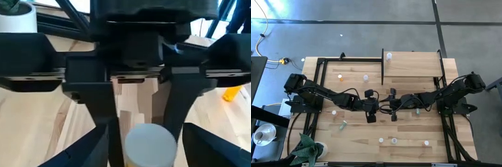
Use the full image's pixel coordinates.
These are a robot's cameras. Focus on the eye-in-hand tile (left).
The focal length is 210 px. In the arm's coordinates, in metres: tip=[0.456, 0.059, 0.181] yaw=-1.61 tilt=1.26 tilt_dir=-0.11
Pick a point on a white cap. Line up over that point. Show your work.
White cap: at (148, 145)
Where the gripper would land: (147, 136)
Offset right in the image ≈ 0.001 m
Offset up in the image ≈ -0.005 m
Image right, in the arm's axes = (cos(yaw), sin(yaw)) = (cos(-1.61), sin(-1.61)) = (-0.039, -0.999)
Image up, in the arm's axes = (-sin(yaw), cos(yaw)) = (0.999, -0.039)
Move = offset right × image right + offset up × image up = 0.001 × (-0.039, -0.999) + (-0.005) × (0.999, -0.039) = (-0.005, -0.001) m
Target = tip + move = (0.456, 0.059) + (-0.005, -0.001) = (0.451, 0.058) m
Distance to move = √((-0.005)² + (-0.001)²) = 0.005 m
Lined up before moving (within 0.02 m)? 0.005 < 0.02, so yes
